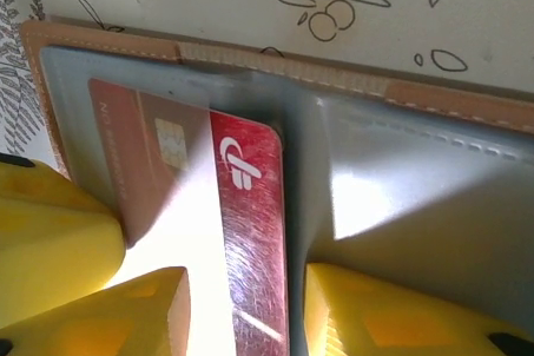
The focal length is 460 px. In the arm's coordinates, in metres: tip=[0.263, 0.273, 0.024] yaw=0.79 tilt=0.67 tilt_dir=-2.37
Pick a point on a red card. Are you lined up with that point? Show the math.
Red card: at (256, 219)
Where the gripper would land if lowered straight down: (259, 275)
Offset right in the image ≈ 0.000 m
Offset up in the image ≈ 0.014 m
Image right, in the arm's axes = (cos(yaw), sin(yaw)) = (cos(0.79), sin(0.79)) = (0.704, 0.710)
Image up, in the arm's axes = (-sin(yaw), cos(yaw)) = (-0.710, 0.704)
Move = offset right × image right + offset up × image up = 0.000 × (0.704, 0.710) + 0.014 × (-0.710, 0.704) = (-0.010, 0.010) m
Goal = tip + move = (0.263, 0.273) + (-0.010, 0.010) = (0.253, 0.283) m
Length of the move = √((-0.010)² + 0.010²) = 0.014 m
Lined up (within 0.02 m)? 0.014 < 0.02, so yes
